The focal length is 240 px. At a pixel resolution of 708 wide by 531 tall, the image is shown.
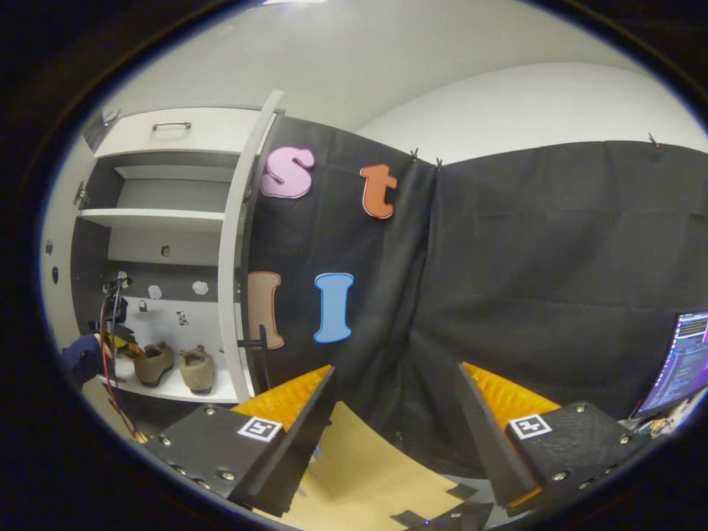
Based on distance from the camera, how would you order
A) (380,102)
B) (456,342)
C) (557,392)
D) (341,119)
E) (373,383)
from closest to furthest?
(557,392) → (456,342) → (373,383) → (380,102) → (341,119)

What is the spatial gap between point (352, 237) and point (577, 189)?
0.90 metres

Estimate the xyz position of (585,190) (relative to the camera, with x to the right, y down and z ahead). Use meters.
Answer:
(0.793, -0.318, 0.488)

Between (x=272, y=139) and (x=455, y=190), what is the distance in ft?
2.70

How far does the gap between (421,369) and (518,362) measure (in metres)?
0.47

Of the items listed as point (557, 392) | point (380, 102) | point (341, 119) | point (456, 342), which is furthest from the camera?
point (341, 119)

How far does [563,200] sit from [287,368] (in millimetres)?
1262

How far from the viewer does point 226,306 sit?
20.6 centimetres

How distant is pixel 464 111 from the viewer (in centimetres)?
126.8

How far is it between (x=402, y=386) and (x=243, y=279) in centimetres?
105.6

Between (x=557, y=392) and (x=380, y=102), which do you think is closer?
(x=557, y=392)

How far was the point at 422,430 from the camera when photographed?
971 millimetres

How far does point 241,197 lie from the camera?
0.21 m

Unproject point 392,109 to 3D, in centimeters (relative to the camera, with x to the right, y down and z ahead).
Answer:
(32.6, -193.5, 203.7)

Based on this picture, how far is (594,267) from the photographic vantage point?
0.46 meters

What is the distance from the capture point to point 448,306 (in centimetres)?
88.7

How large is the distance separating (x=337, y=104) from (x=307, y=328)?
2.51 m

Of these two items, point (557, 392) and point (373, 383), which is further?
point (373, 383)

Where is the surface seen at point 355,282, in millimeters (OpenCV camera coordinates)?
(3, 73, 918)

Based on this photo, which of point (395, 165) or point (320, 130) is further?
point (395, 165)

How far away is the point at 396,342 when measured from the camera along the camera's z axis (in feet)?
3.38

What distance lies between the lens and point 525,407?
0.225 feet

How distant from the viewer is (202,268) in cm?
61.5
